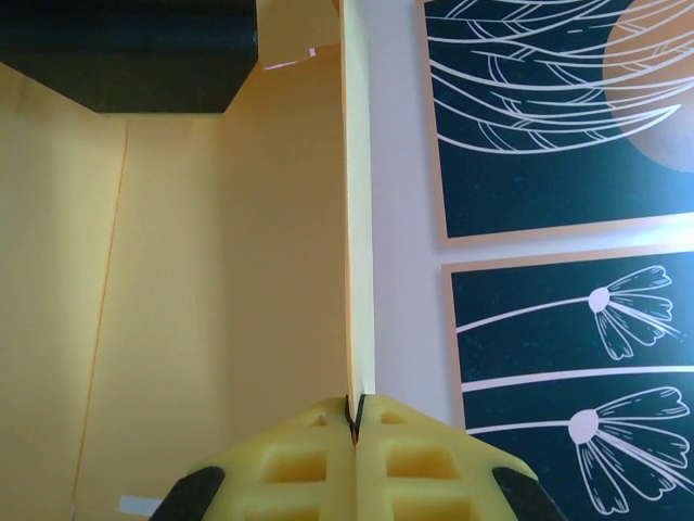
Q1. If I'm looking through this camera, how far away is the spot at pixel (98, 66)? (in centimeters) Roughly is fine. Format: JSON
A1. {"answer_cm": 10}

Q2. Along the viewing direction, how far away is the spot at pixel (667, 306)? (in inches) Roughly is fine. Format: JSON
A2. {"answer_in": 19}

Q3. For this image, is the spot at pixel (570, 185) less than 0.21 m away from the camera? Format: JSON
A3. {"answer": false}

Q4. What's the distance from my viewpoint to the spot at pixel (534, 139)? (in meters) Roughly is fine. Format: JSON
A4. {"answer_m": 0.51}

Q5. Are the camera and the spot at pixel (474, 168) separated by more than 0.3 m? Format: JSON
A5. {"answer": true}

